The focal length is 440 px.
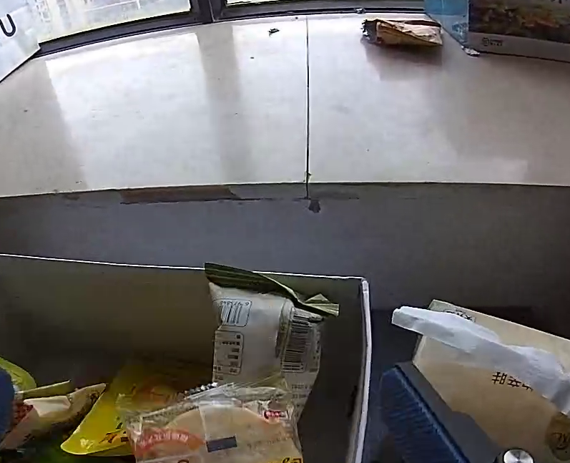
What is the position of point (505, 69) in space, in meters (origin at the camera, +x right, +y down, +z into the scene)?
(0.282, -0.196, 0.470)

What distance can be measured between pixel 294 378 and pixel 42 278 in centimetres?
19.8

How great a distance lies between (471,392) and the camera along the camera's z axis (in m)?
0.22

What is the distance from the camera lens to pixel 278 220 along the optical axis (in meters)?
0.32

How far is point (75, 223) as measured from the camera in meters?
0.34

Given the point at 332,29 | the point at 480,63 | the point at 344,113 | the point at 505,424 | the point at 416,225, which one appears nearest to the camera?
the point at 505,424

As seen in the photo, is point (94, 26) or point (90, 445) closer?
point (90, 445)

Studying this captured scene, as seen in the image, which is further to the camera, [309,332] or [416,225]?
[416,225]

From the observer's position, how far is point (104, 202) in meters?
0.33

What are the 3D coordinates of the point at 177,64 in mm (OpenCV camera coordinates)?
(-137, -226, 551)

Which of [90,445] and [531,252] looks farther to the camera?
[531,252]

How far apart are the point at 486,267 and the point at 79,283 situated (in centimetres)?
31.4

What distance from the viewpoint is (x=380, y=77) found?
0.45m

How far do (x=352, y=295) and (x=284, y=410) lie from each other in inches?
3.08

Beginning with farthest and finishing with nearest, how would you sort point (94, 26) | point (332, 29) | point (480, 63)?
point (94, 26) → point (332, 29) → point (480, 63)

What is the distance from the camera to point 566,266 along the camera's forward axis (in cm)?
32.3

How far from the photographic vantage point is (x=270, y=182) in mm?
309

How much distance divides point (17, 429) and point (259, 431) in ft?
0.53

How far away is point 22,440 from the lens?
0.22 meters

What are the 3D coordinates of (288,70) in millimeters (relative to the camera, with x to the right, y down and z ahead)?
(9, -184, 485)

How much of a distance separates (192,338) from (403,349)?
171 mm

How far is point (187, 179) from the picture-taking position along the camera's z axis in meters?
0.32

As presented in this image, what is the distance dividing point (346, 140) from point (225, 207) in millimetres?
112
